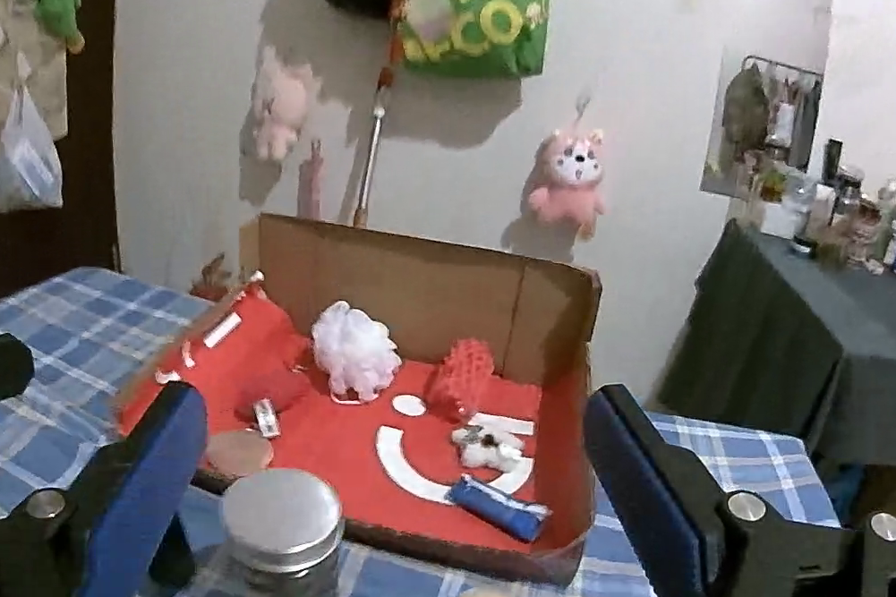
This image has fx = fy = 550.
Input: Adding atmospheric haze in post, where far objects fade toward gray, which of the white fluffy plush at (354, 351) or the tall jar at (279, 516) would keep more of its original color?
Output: The tall jar
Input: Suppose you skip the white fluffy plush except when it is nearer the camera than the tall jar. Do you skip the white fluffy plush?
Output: Yes
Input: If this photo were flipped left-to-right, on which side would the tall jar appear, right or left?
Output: Right
